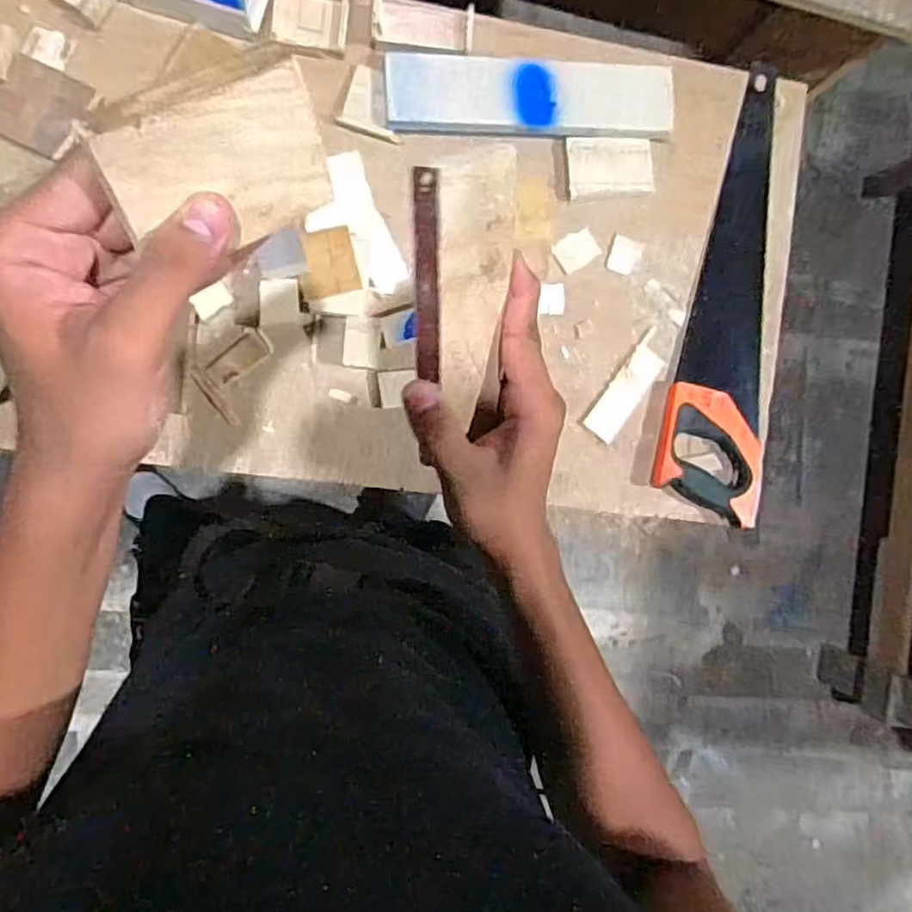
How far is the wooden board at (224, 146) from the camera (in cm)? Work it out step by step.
Opposite edges: (109, 196), (315, 115)
Real span ≈ 7.9 cm
Span in the image = √((315 − 109)² + (196 − 115)²) = 221 px
Focal length ≈ 680 px
Distance from the camera = focal length × real span ÷ span in the image = 680 × 7.9 ÷ 221 = 24.3 cm
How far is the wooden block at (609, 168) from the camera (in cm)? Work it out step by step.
Opposite edges: (565, 168), (653, 168)
Real span ≈ 9.8 cm
Span in the image = 653 − 565 = 88 px
Distance from the camera = focal length × real span ÷ span in the image = 680 × 9.8 ÷ 88 = 75.7 cm
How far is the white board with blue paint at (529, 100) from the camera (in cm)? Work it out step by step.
Opposite edges: (384, 91), (674, 102)
Real span ≈ 31.3 cm
Span in the image = √((674 − 384)² + (102 − 91)²) = 290 px
Distance from the camera = focal length × real span ÷ span in the image = 680 × 31.3 ÷ 290 = 73.4 cm
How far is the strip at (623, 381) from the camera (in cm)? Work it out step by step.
Opposite edges: (655, 329), (585, 428)
Real span ≈ 13.7 cm
Span in the image = √((655 − 585)² + (428 − 329)²) = 121 px
Distance from the camera = focal length × real span ÷ span in the image = 680 × 13.7 ÷ 121 = 77.0 cm
